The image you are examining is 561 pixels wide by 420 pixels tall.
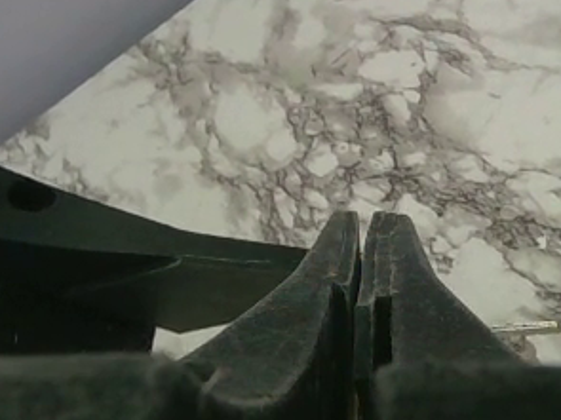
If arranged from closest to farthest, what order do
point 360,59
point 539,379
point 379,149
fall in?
point 539,379 → point 379,149 → point 360,59

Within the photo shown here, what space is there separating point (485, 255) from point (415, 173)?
8.4 centimetres

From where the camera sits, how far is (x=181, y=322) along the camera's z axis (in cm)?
19.7

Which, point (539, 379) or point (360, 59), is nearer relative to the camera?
point (539, 379)

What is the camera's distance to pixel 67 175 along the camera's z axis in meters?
0.645

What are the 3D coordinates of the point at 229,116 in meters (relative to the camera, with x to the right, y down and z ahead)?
(-0.040, -0.075, 0.606)

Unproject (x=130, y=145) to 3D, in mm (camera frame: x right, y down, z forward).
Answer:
(-120, -54, 636)

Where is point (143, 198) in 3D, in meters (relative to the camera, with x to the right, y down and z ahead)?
(-0.100, -0.010, 0.588)

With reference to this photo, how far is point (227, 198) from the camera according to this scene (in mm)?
549

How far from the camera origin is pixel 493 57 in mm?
522

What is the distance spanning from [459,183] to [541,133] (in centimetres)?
6.3

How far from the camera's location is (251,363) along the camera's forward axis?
0.264 feet

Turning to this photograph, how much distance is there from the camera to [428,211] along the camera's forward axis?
1.526ft

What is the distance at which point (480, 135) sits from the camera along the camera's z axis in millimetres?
484

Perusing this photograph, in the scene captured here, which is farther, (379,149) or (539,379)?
(379,149)

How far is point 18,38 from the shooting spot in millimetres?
703

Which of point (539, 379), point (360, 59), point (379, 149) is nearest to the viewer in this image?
point (539, 379)

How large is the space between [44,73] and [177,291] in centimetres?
60.1

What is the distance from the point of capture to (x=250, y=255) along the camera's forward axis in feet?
0.573

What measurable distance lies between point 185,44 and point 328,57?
0.524ft

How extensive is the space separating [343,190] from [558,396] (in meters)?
0.474

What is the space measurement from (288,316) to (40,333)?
10.8cm
